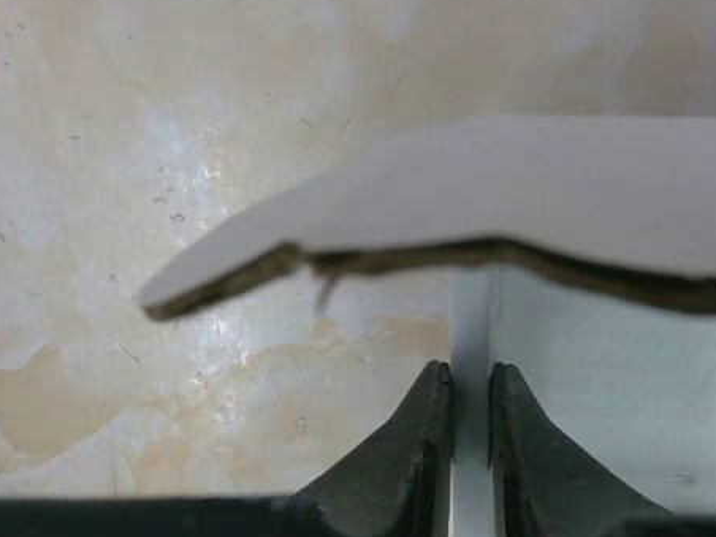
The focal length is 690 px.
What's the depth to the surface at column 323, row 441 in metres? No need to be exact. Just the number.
0.17
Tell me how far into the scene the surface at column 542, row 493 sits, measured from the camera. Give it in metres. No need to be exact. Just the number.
0.08
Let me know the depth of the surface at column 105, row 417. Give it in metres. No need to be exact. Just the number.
0.18
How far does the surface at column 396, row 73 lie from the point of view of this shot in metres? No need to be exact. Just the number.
0.15
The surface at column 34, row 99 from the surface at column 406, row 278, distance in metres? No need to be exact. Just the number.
0.09
